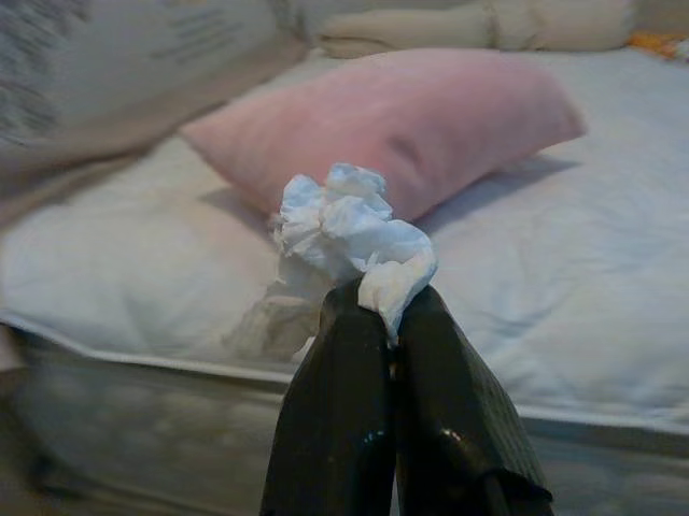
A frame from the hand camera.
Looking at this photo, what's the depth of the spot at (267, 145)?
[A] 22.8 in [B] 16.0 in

[B] 16.0 in

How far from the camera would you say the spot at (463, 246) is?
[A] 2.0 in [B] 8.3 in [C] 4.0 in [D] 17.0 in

[D] 17.0 in

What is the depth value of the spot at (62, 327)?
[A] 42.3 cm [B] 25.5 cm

[A] 42.3 cm

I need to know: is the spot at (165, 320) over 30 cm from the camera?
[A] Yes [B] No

[A] Yes

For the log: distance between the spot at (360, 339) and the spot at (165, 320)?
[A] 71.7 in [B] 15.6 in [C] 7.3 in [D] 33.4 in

[B] 15.6 in

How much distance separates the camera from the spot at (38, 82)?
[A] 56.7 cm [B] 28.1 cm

[A] 56.7 cm

